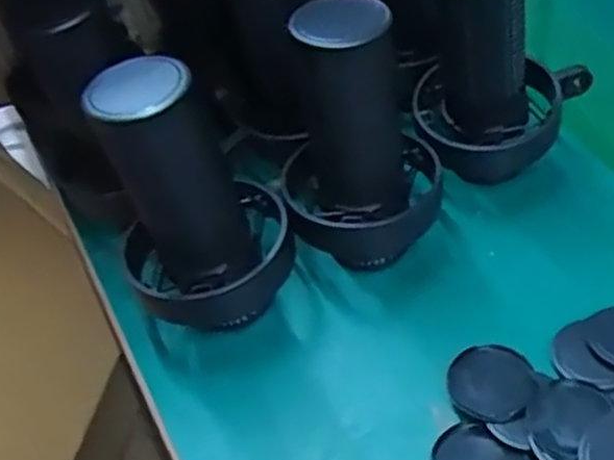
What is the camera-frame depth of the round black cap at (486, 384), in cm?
43.2
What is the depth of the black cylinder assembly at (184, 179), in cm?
42.8
